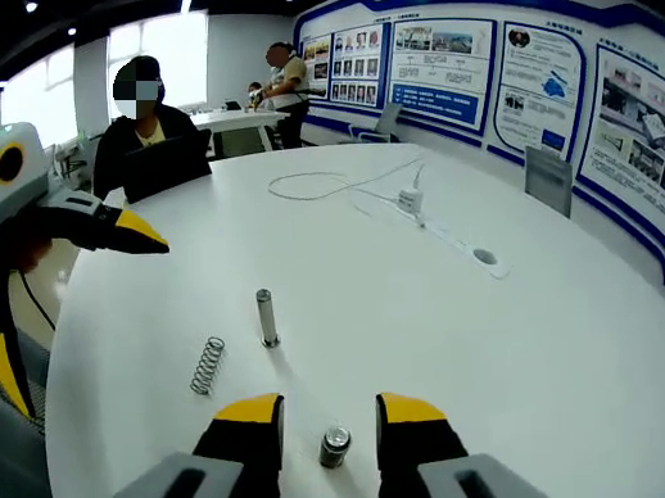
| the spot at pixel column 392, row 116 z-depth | 2.387 m |
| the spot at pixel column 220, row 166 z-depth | 0.685 m |
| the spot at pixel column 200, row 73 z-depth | 3.411 m |
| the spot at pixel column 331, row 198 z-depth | 0.503 m |
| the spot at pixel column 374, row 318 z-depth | 0.258 m |
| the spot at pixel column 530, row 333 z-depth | 0.242 m |
